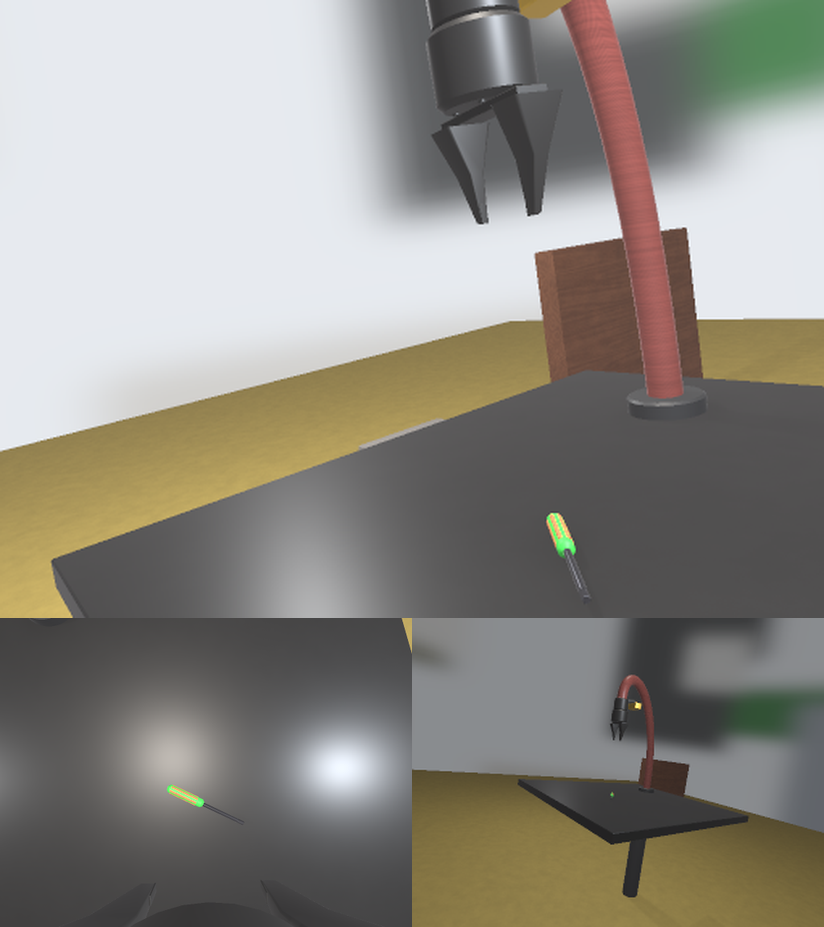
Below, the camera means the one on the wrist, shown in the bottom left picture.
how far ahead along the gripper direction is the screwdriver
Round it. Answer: 9 inches forward.
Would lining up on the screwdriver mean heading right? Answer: No.
